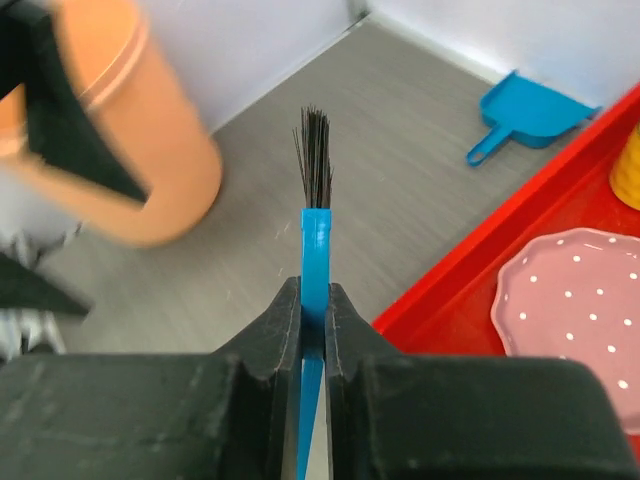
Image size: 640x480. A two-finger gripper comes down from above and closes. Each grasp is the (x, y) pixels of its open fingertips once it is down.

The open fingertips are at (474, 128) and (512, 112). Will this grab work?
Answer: Yes

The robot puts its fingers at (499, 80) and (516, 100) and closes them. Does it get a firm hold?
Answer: No

